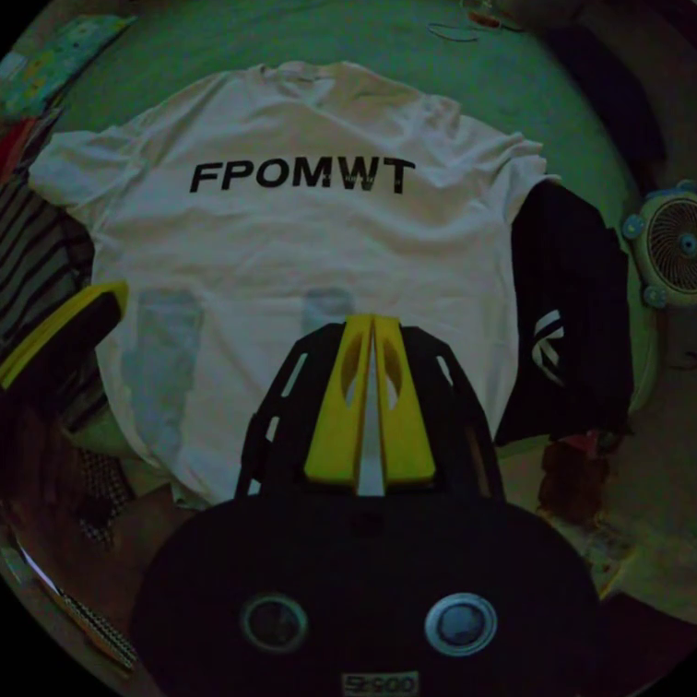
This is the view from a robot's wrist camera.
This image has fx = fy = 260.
Operator: For this image, determine the depth of the surface at [312, 160]. In centimetres, please. Just the number.
Robot: 33
Operator: is the camera less than 15cm away from the surface at [576, 302]
(yes/no)
Robot: No.
Operator: Not the pixel distance, the real one: how far is the surface at [479, 116] from the surface at [576, 302], in centimetres? Just the number.
Robot: 46
Operator: I want to know how far the surface at [479, 116] is from the camera. In centimetres, please. Just the number.
Robot: 37
Operator: Tell me the distance between the camera and the surface at [185, 490]. In centimetres, please. Just the number.
Robot: 34
